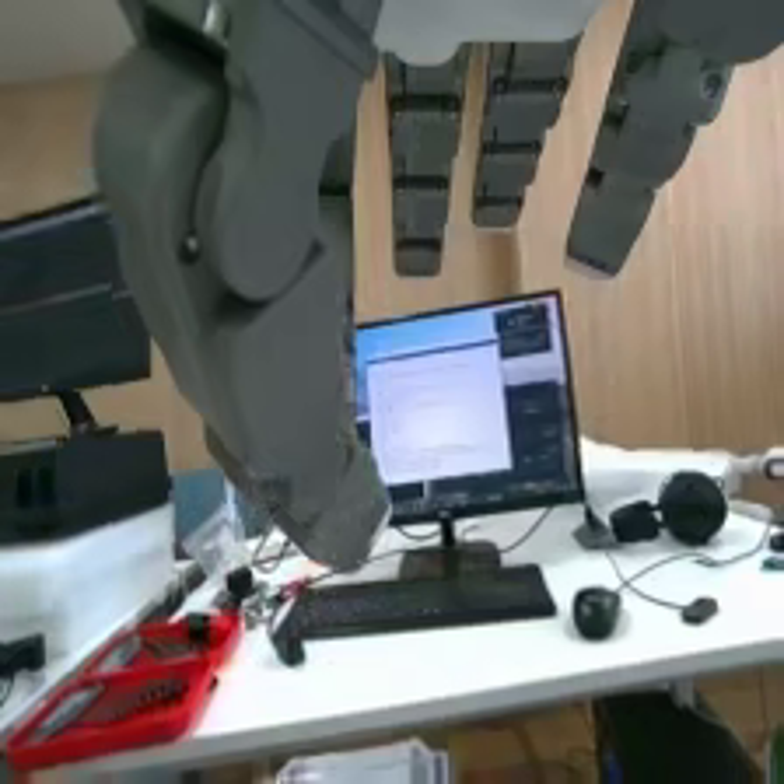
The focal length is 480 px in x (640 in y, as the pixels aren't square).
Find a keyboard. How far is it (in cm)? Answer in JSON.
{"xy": [519, 593], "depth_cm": 77.3}
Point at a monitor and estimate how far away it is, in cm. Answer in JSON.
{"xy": [463, 411], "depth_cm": 97.2}
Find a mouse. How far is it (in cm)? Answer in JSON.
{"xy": [593, 610], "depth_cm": 65.1}
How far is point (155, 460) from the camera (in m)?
1.118
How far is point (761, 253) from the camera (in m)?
2.681
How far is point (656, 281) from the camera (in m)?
2.526
